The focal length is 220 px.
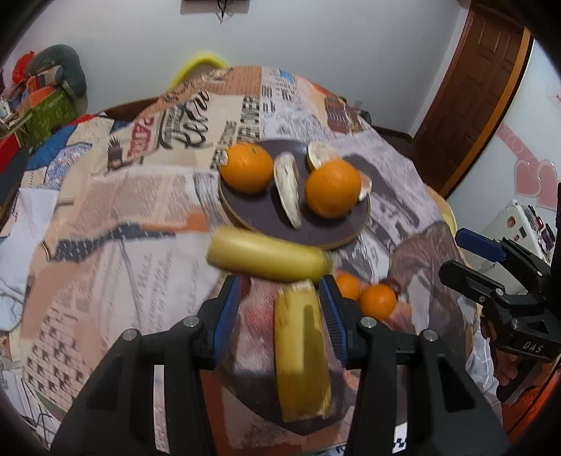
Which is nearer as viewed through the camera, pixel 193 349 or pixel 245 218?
pixel 193 349

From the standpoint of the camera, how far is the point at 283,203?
0.222 meters

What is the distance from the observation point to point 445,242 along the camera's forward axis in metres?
0.295

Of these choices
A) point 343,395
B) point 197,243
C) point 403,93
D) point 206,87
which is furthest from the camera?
point 403,93

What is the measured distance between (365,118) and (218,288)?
1.653 metres

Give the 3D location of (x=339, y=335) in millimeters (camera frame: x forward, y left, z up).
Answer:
(74, -23, -42)

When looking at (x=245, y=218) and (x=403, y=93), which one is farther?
(x=403, y=93)

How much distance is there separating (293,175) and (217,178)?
9.5cm

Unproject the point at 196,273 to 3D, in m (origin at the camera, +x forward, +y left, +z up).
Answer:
(0.177, 0.074, -0.041)

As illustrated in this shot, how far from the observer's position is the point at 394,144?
6.128 feet

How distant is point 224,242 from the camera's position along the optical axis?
0.175 meters

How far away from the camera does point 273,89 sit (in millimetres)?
512

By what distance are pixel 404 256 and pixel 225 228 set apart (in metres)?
0.212

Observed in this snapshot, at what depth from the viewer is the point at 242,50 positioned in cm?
102.3

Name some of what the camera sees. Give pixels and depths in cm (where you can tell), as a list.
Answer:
- dark plate (256, 214): 23.4 cm
- wooden door (470, 91)

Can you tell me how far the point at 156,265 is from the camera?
0.169 meters

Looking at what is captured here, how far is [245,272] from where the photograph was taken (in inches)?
7.20

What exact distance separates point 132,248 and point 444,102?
244.4 centimetres
